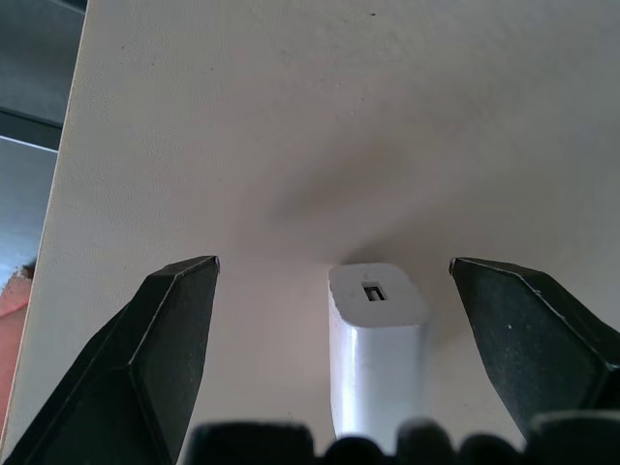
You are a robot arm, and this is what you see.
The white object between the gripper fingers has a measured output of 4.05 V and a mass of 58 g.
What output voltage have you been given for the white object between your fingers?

Its measured output is 4.05 V.

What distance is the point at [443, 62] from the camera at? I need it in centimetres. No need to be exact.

11 centimeters

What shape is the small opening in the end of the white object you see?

Roughly rectangular

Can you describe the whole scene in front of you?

My two dark gripper fingers are open on either side of a white block with a small slot in its end. It is on a pale, lightly speckled surface. Past the surface's left edge there are grey areas and a bit of something reddish.

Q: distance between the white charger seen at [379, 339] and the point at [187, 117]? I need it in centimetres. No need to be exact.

8 centimeters

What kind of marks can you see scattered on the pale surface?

Small dark specks

